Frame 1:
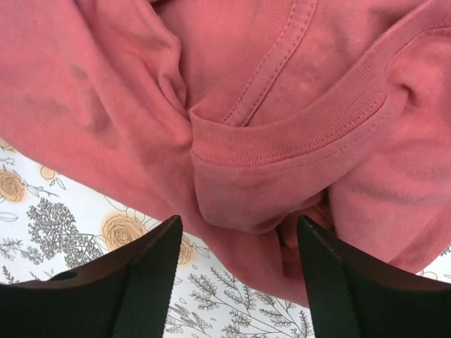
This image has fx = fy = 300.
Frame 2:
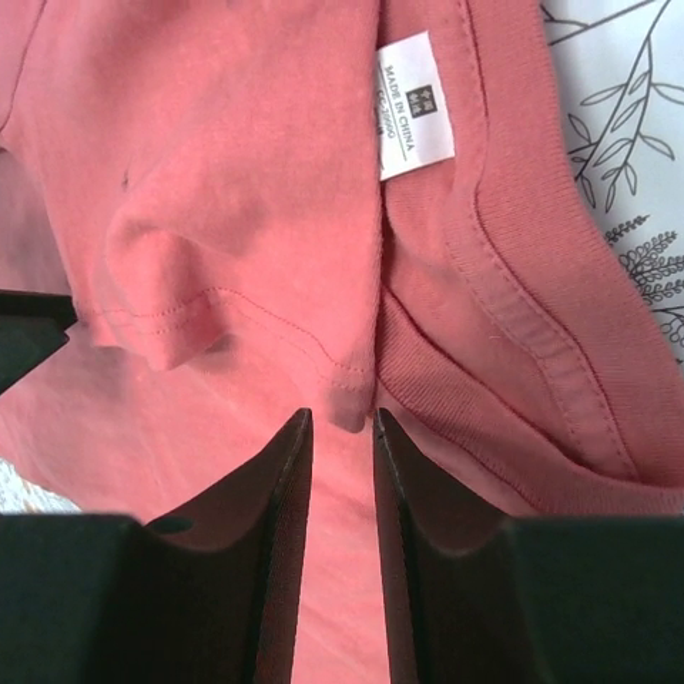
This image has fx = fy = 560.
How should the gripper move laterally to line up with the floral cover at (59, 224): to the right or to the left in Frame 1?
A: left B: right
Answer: A: left
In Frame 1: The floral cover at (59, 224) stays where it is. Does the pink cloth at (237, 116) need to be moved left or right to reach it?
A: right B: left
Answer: B: left
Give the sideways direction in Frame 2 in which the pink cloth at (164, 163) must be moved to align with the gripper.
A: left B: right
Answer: B: right
